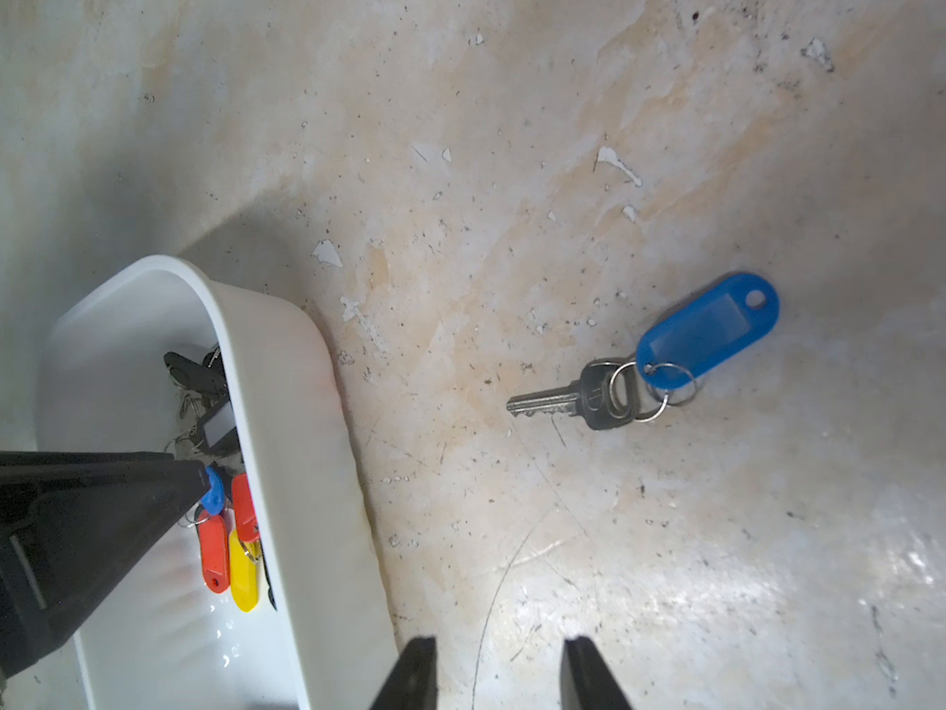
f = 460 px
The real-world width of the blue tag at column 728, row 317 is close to 0.021 m.
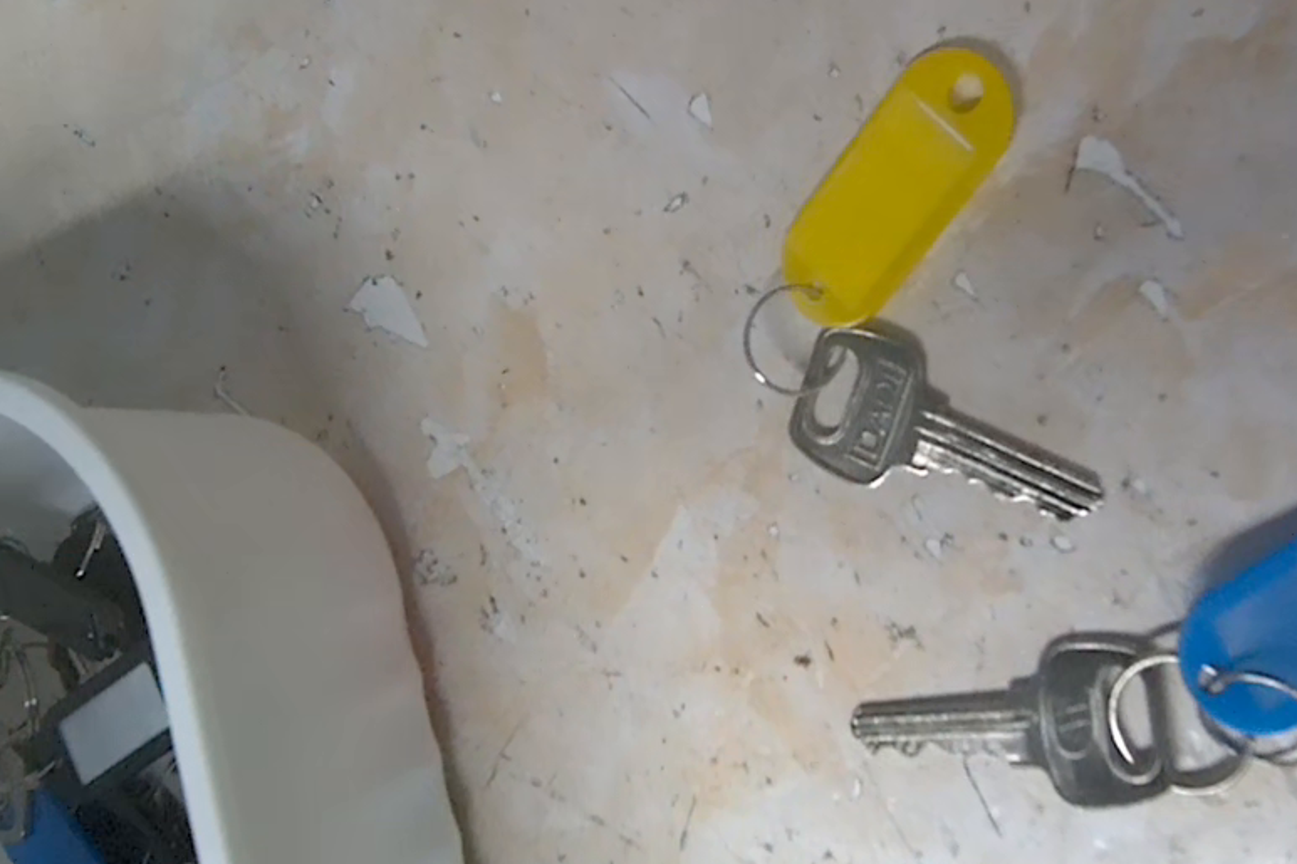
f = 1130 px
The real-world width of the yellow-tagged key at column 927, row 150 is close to 0.021 m.
